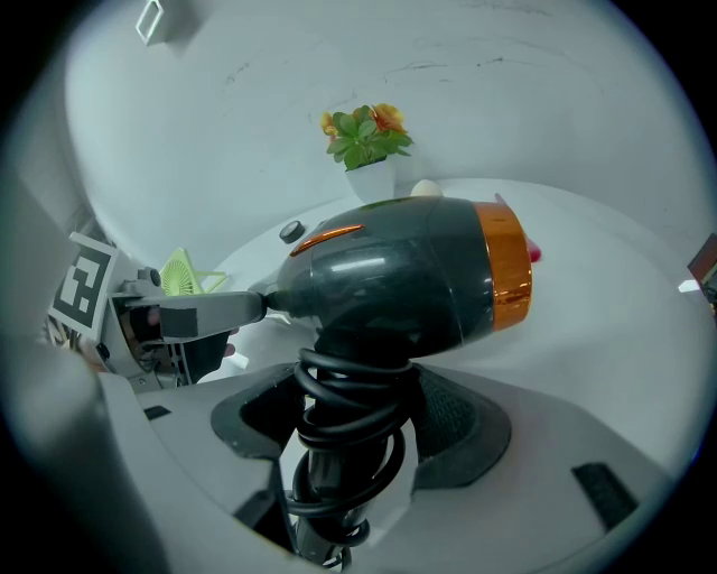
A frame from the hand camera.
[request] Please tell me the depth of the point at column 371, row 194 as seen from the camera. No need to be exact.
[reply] 243 mm.
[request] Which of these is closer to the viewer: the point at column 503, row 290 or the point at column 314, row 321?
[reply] The point at column 503, row 290.
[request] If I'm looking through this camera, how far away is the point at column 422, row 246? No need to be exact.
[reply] 76 mm.
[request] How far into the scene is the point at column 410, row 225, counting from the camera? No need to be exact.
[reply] 80 mm.
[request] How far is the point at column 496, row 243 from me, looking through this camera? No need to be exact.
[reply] 68 mm.
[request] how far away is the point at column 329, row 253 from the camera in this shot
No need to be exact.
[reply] 91 mm.
